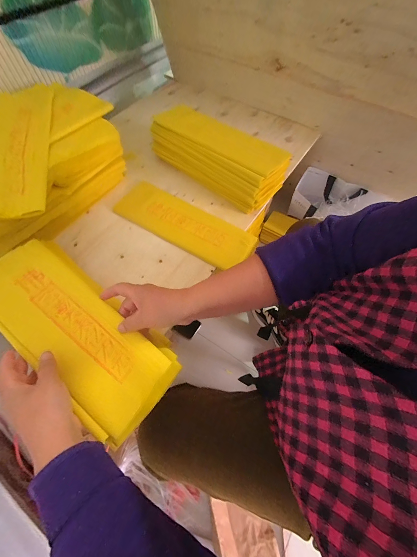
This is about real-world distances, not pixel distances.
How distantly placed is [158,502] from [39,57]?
121.4 centimetres

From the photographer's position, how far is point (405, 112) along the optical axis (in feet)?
1.96

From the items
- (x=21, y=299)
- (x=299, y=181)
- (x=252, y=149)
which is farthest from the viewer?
(x=299, y=181)

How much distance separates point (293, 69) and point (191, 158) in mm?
427

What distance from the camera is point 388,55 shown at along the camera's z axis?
52.9cm

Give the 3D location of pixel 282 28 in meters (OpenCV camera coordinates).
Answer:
(0.190, -0.638, 0.589)

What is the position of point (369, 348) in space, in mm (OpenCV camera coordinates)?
(137, 59, 196)

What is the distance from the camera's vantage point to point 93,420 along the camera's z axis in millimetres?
286

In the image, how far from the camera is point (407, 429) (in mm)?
146

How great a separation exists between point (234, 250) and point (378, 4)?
1.904 ft

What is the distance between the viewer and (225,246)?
537 mm

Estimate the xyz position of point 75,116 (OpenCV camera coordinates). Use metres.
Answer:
(-0.300, -0.366, 0.521)

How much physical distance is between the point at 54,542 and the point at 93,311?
0.24 meters

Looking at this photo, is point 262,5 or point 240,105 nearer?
point 262,5

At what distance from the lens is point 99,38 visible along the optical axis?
700 mm

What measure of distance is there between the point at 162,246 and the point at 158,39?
875mm

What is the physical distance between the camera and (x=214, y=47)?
0.74m

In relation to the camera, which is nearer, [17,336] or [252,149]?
[17,336]

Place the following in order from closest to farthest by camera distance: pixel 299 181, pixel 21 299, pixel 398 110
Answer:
pixel 21 299
pixel 398 110
pixel 299 181

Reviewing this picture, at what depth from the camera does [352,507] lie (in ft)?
0.51

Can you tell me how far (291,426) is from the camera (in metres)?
0.23

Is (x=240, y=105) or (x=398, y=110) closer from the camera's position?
(x=398, y=110)

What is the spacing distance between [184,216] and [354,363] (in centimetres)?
49.0
